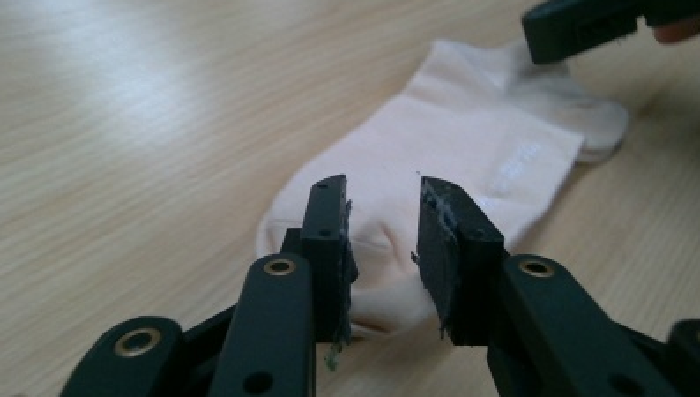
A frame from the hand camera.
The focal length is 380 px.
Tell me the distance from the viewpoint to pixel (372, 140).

~6.7 in

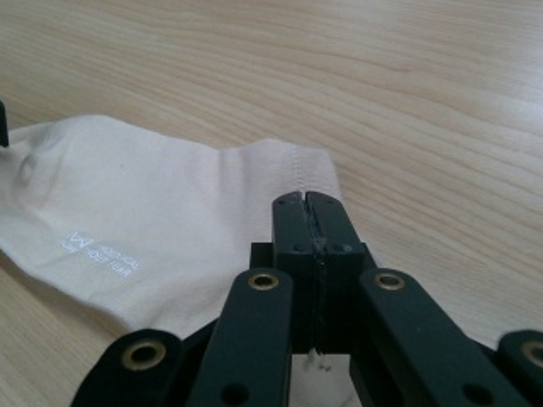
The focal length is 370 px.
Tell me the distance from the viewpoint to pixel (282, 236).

~3.2 in

